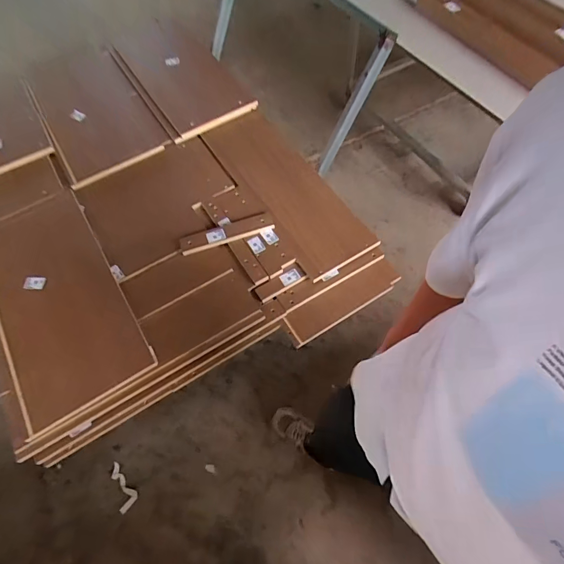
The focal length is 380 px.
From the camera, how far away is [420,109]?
6.681ft

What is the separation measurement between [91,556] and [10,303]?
86.5cm

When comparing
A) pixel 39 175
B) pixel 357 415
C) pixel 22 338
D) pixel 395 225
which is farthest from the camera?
pixel 395 225

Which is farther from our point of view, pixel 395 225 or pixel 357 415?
pixel 395 225

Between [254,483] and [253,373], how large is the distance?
1.255 feet

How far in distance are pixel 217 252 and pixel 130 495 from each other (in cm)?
90.2

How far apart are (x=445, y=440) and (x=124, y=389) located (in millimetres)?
967

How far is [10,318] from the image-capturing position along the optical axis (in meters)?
1.169

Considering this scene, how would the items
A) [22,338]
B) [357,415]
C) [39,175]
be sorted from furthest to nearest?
[39,175] → [22,338] → [357,415]

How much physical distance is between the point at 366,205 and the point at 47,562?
1842mm

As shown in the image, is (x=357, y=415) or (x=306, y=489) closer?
(x=357, y=415)

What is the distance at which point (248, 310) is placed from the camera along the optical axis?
46.05 inches

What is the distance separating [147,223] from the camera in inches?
52.01

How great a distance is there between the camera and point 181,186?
1.334 meters

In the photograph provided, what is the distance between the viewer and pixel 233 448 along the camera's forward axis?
1376mm

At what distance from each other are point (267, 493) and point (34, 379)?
0.845m

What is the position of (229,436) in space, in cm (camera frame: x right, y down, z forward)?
(-19.3, 56.9, 139.1)

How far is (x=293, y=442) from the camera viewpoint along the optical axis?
4.406 ft

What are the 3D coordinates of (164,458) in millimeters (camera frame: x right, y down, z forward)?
(-428, 644, 1377)

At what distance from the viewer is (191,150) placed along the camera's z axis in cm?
142.9

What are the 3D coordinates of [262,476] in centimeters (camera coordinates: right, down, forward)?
(-6.9, 68.2, 132.4)

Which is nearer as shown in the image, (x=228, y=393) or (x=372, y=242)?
(x=372, y=242)

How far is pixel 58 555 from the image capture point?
1.243 meters
